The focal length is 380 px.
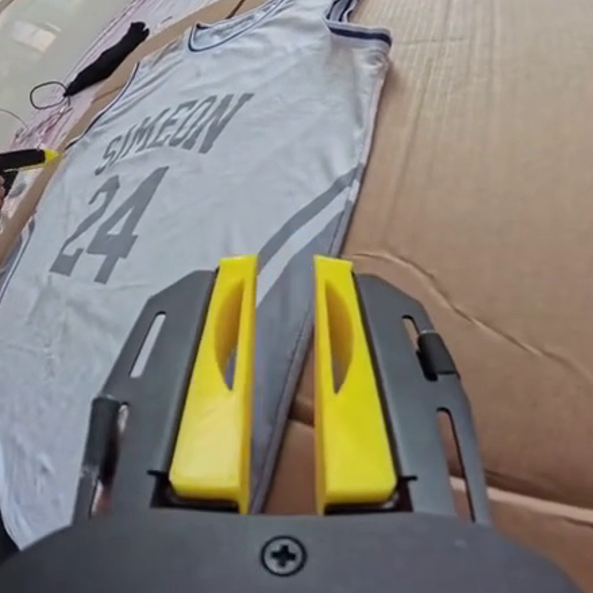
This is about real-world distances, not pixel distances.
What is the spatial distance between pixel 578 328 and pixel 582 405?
37 mm

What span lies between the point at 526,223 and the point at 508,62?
16.3cm

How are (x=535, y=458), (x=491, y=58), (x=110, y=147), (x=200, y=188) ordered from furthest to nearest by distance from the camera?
(x=110, y=147), (x=200, y=188), (x=491, y=58), (x=535, y=458)

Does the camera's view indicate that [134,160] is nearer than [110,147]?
Yes

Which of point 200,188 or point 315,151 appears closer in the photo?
point 315,151

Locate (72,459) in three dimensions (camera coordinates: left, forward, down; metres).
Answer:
(0.197, 0.288, 0.149)

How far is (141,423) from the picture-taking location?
0.069 m

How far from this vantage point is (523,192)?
0.201 m

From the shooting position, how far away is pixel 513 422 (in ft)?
0.514

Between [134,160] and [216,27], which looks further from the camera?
[216,27]

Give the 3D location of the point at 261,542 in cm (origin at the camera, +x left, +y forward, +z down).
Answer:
(0.5, 4.9, 3.5)

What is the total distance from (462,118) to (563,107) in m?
0.076

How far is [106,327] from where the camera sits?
1.105 ft

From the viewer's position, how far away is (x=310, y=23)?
0.425 metres

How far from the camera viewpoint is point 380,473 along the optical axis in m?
0.064

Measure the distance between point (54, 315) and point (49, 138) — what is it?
919 millimetres

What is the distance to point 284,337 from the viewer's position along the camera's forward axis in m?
0.234

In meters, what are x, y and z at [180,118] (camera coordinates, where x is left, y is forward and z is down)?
(0.157, 0.464, -0.238)

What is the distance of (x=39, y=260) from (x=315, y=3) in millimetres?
570

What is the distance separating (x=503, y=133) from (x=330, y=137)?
13.8cm

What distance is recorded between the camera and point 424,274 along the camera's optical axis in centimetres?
21.2

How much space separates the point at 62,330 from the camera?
0.382 metres

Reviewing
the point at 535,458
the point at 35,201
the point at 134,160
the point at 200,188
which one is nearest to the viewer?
the point at 535,458
